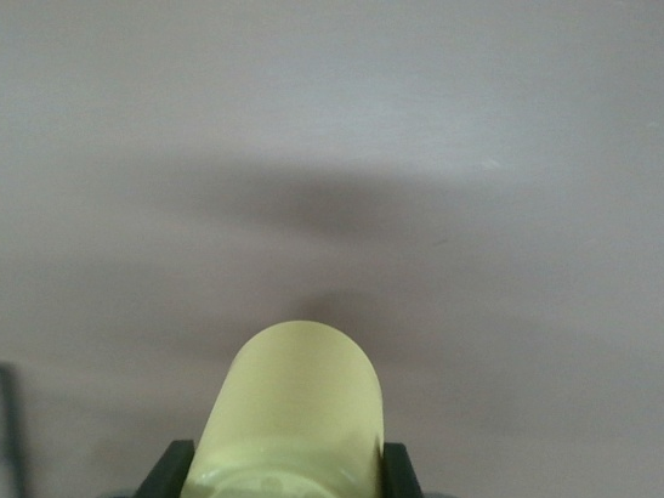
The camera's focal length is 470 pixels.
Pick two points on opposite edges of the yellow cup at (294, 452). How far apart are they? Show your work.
Physical span ≈ 5.3 cm
Edges: (197, 452), (380, 452)
Span in the image = 380 − 197 = 183 px
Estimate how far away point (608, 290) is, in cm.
28.8
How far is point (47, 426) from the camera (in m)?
0.343
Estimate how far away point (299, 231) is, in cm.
29.2
